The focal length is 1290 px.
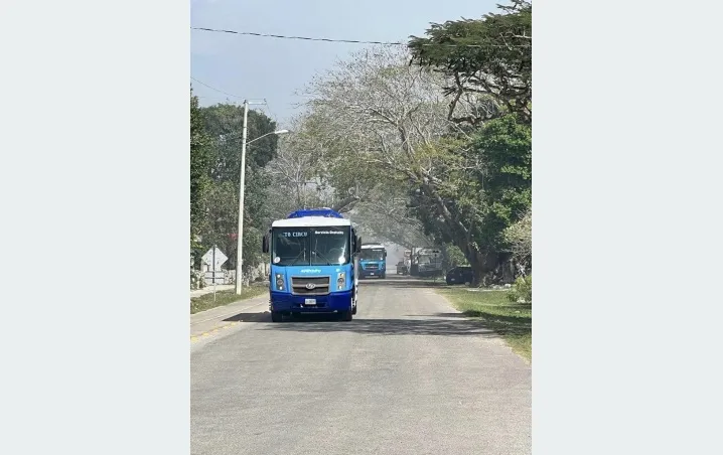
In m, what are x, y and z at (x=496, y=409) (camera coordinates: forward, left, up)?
(14.50, -1.52, -2.04)

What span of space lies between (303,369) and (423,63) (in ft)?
34.5

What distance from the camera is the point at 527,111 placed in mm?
31172

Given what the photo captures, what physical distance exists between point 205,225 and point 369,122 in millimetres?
11073

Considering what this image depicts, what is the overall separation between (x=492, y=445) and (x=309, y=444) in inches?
65.6

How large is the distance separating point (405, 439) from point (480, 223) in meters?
55.5

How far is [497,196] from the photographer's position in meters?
65.6

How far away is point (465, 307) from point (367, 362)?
2282 centimetres

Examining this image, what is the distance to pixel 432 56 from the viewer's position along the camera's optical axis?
27.2 metres

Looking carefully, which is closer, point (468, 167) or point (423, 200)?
point (468, 167)

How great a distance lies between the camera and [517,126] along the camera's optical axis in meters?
63.1

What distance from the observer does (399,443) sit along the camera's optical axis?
38.9 ft

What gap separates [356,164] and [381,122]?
9.32 feet

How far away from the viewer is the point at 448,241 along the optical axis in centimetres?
7975

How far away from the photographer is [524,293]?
47125 mm

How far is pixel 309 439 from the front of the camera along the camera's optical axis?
12.0 metres

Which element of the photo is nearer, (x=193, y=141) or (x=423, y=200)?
(x=193, y=141)

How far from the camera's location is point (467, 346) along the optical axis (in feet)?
80.3

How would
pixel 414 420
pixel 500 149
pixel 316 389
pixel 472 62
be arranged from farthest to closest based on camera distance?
1. pixel 500 149
2. pixel 472 62
3. pixel 316 389
4. pixel 414 420

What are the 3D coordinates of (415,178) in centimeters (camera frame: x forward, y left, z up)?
(6688, -279, 252)

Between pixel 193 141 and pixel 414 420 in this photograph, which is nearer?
pixel 414 420

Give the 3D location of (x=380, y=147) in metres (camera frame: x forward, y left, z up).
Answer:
(65.75, -0.95, 4.07)

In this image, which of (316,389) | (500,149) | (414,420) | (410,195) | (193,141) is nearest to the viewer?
(414,420)
